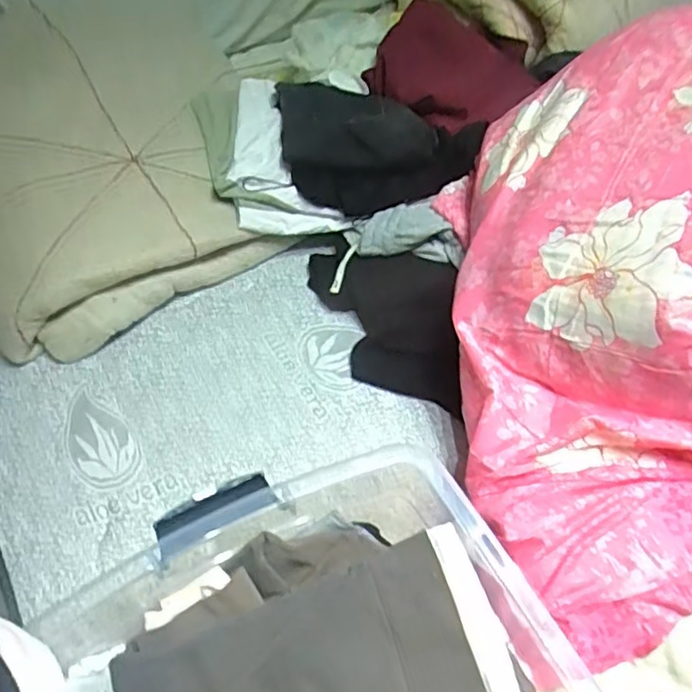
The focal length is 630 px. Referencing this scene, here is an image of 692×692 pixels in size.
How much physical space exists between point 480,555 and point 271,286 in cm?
68.8

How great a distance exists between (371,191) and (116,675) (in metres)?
0.873

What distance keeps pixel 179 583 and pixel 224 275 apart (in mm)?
641

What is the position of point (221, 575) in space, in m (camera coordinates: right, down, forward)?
(-0.117, 0.216, 0.594)

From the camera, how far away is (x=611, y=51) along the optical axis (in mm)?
948

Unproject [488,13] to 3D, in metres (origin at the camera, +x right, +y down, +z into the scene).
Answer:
(0.310, -0.721, 1.369)

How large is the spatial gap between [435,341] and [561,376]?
275mm

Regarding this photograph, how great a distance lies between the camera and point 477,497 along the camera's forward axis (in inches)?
31.31

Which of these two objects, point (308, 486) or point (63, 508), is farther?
point (63, 508)

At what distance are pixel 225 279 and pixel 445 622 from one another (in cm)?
74.6

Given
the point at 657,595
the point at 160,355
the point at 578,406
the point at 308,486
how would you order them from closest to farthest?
the point at 308,486
the point at 657,595
the point at 578,406
the point at 160,355

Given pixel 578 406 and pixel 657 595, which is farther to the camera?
pixel 578 406

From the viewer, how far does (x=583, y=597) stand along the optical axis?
2.352ft

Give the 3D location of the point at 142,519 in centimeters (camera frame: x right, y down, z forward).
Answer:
(-28.5, 24.3, 88.3)

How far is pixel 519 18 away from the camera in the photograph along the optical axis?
136.7cm

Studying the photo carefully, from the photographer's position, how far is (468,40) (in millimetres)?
1370

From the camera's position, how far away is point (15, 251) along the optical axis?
102.4cm

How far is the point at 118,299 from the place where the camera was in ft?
3.301

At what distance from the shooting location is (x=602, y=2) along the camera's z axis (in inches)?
52.61

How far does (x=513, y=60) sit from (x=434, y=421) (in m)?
0.866

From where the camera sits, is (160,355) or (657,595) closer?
(657,595)

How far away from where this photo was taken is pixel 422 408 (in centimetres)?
101.3

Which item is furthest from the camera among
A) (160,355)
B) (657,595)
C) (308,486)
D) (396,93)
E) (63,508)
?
(396,93)
